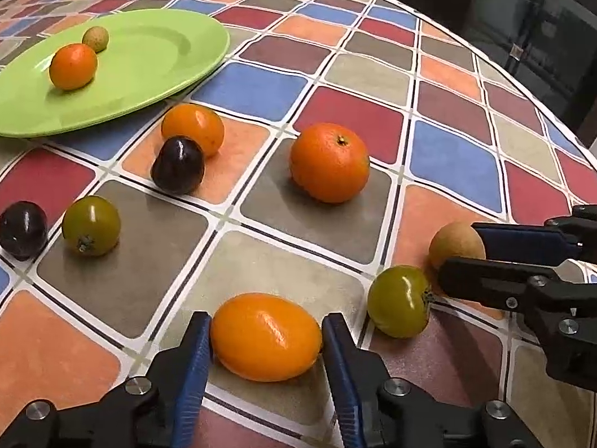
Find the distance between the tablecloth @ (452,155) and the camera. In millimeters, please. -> I'd estimate 208 mm.
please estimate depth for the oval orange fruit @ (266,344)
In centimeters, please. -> Maybe 10.1 cm.
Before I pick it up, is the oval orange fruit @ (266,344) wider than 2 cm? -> yep
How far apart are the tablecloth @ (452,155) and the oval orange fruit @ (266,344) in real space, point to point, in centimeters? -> The distance is about 18.6 cm.
